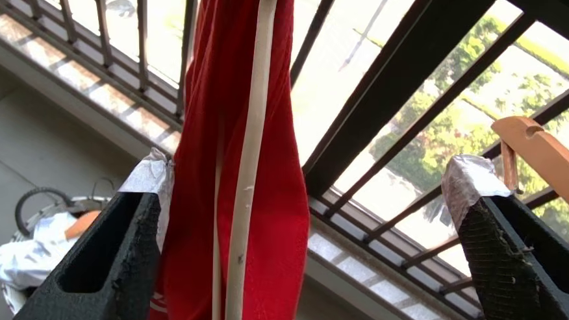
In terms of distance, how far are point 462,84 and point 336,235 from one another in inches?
21.96

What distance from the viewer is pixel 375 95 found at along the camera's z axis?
78.7 centimetres

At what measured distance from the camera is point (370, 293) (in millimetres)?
1067

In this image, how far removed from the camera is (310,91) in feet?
2.94

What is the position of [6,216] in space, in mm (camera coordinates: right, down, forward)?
(-816, 166, 1196)

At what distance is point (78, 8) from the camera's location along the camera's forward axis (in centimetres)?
110.6

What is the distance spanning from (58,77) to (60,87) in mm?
42

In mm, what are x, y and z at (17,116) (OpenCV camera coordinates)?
(-871, -141, 1343)

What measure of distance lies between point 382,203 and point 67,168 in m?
0.96

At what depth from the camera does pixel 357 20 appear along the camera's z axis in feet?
2.34

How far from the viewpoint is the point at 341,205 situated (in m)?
1.04

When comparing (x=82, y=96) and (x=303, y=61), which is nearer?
(x=303, y=61)

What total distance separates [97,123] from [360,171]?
0.79 meters

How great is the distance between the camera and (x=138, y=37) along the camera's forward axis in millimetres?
1003

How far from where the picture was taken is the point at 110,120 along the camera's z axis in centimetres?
116.9

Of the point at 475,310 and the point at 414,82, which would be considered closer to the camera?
the point at 414,82

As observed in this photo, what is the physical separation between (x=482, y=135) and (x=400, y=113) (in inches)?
5.91

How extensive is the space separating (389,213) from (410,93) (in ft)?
1.23

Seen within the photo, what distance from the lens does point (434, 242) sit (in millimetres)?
1024

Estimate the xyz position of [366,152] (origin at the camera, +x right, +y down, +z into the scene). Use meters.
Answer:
(0.178, -0.016, 0.924)

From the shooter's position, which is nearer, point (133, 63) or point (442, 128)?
point (442, 128)
